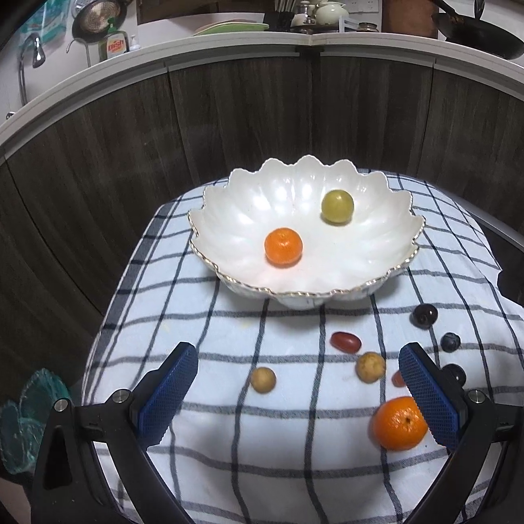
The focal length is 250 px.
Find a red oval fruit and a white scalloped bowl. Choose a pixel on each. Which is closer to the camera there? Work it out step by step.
Red oval fruit: pixel (346, 342), depth ≈ 21.9 cm
White scalloped bowl: pixel (237, 210), depth ≈ 34.4 cm
Depths: 21.9 < 34.4
Answer: red oval fruit
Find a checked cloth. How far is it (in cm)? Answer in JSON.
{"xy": [221, 423], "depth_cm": 17.6}
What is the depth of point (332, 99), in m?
0.597
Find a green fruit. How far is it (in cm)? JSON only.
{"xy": [337, 206], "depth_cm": 32.5}
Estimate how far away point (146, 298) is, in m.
0.268
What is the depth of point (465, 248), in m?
0.312
